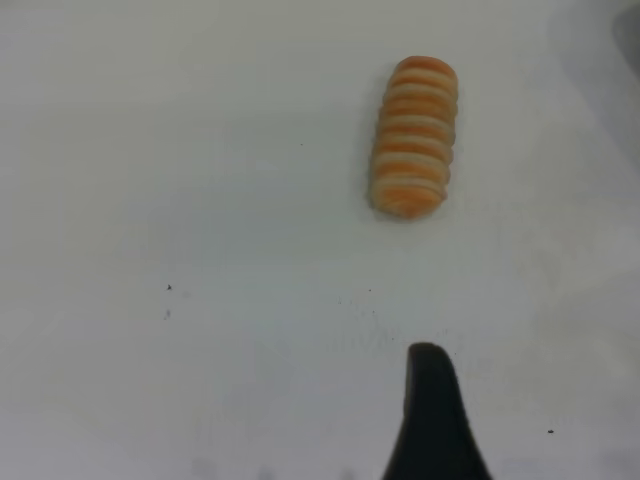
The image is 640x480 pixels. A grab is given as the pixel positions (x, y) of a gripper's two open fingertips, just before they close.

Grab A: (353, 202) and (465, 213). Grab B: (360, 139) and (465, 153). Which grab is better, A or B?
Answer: B

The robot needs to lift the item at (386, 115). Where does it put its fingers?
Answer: [[362, 138], [463, 156]]

